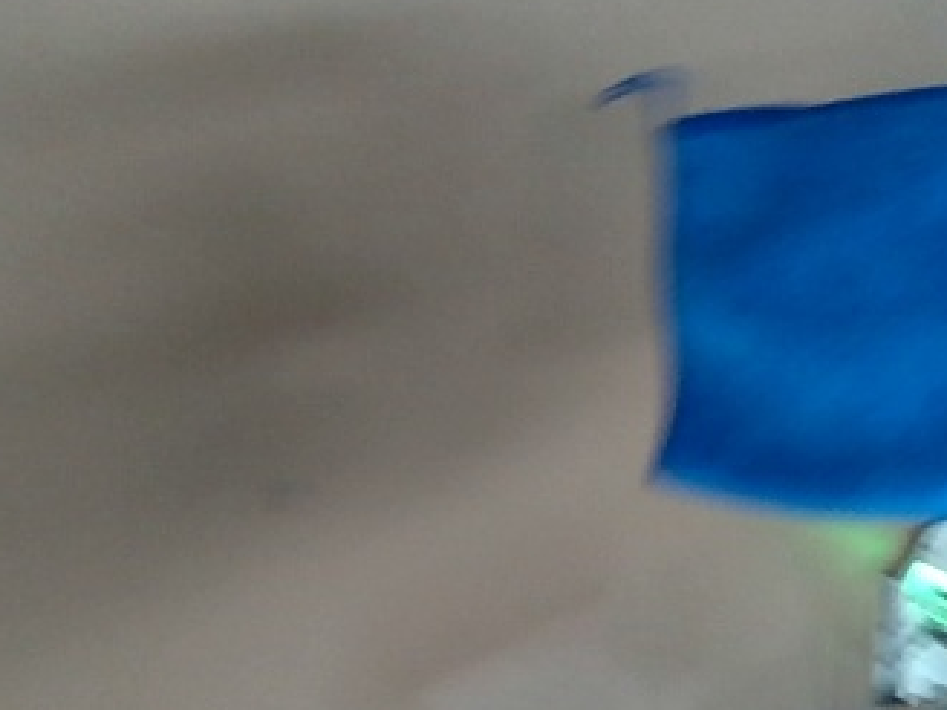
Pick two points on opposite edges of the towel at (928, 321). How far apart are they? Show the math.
Physical size ≈ 16.2 cm
Opposite edges: (928, 88), (928, 518)
Apparent size = 518 - 88 = 430 px
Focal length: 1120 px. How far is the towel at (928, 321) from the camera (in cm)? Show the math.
Depth = focal length × physical size / apparent size = 1120 × 16.2 / 430 = 42.2 cm
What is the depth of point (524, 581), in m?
0.766
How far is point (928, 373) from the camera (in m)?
0.418
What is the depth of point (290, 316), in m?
0.599
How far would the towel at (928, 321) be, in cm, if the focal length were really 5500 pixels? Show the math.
Depth = focal length × physical size / apparent size = 5500 × 16.2 / 430 = 207.2 cm
